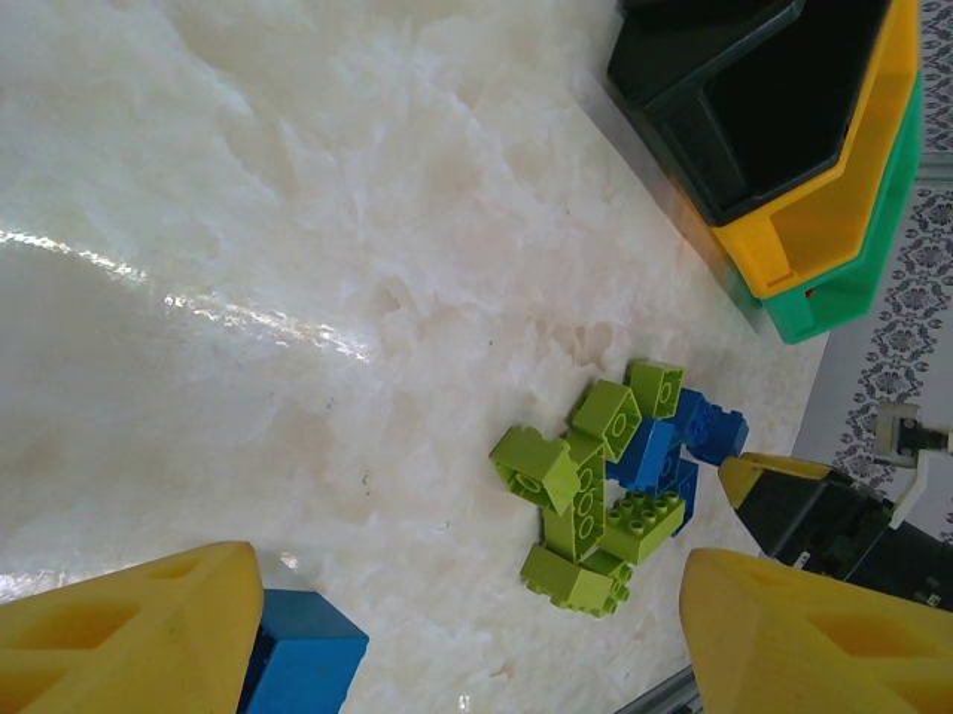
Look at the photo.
Q1. If the robot turned its wrist camera as little as possible so that the blue lego at pixel column 636, row 472 just slipped out of view, would it turn right or left?
A1. Left.

Q2. If the picture stays fixed, which way must the frame move to put the orange-yellow bin at pixel column 809, row 231 in the centre, left or right?
A2. Right.

Q3. If only the left half of the picture were blacked out, would the blue brick at pixel column 687, row 487 be mostly blacked out too?
A3. No.

